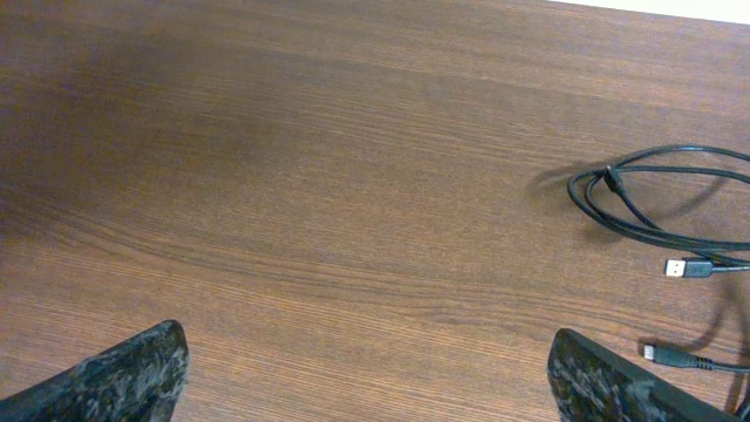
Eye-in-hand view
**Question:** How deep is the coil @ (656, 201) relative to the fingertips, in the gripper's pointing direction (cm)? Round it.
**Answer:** 27 cm

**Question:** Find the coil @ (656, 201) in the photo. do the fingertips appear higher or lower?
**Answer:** lower

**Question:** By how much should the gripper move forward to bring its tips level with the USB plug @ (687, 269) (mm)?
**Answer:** 218 mm

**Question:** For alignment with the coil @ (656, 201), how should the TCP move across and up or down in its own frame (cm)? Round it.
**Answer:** 28 cm right, 8 cm down

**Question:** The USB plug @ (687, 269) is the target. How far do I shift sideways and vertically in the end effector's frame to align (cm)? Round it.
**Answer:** 29 cm right, 13 cm down

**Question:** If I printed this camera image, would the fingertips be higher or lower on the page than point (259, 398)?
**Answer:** higher

